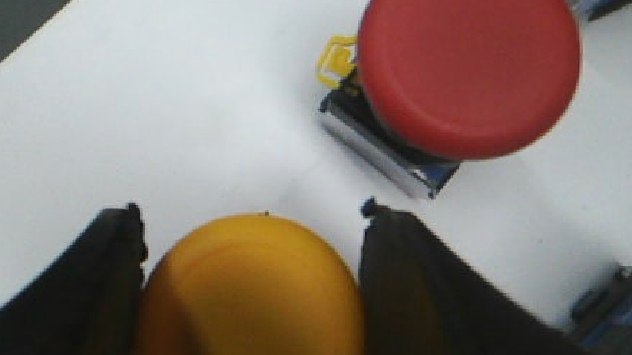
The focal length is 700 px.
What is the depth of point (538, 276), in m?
0.185
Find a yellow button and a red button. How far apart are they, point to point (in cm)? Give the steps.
Yellow button: pixel (251, 325), depth ≈ 11.2 cm
Red button: pixel (469, 35), depth ≈ 12.2 cm
Difference in the image plane ≈ 6.0 cm
Depth difference = 12.2 - 11.2 = 1.0 cm
Total distance = √(difference in the image plane² + depth difference²) = √(6.0² + 1.0²) = 6.1 cm
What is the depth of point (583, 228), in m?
0.187
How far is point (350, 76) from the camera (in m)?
0.160
